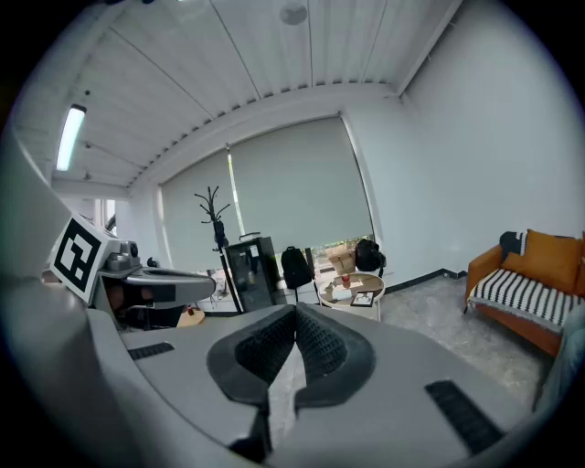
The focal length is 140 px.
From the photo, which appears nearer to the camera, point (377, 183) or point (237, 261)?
point (237, 261)

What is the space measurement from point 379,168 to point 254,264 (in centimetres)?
180.5

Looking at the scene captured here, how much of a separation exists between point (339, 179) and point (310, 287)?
1444 millimetres

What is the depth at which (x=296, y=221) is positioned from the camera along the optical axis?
1820 millimetres

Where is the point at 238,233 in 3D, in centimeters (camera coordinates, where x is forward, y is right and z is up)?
(192.8, -83.3, 2.5)

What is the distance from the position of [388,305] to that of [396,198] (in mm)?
1283

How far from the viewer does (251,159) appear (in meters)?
1.825

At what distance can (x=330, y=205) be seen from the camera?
1754 millimetres

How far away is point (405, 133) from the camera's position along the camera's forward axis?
4.420ft

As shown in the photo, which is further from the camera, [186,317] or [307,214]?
[307,214]

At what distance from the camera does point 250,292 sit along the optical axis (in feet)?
4.285

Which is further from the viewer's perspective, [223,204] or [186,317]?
[223,204]

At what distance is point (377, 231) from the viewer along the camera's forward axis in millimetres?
1615

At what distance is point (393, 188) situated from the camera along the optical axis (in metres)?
1.443

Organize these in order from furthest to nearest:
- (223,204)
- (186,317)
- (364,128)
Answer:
1. (223,204)
2. (364,128)
3. (186,317)

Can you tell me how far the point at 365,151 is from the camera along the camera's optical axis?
145.4 cm

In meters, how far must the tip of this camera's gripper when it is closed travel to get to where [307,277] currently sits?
1.640

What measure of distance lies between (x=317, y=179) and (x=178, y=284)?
1.860m

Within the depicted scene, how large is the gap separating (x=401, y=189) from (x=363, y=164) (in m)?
0.575

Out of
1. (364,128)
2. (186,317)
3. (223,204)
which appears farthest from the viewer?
(223,204)

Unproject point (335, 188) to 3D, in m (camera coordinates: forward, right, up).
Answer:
(1.732, 0.520, 0.612)

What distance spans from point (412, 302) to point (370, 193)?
1.407 m

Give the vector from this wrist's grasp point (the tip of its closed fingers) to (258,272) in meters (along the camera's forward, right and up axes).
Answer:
(1.179, -0.351, -0.310)

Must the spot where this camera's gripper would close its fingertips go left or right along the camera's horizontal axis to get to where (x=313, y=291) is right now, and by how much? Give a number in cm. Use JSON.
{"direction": "right", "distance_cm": 22.7}

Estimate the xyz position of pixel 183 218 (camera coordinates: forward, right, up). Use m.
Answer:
(2.009, -1.942, 0.283)

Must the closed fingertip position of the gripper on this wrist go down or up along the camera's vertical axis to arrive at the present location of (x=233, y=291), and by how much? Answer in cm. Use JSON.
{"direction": "down", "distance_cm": 57.6}

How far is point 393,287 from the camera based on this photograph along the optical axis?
1.534 metres
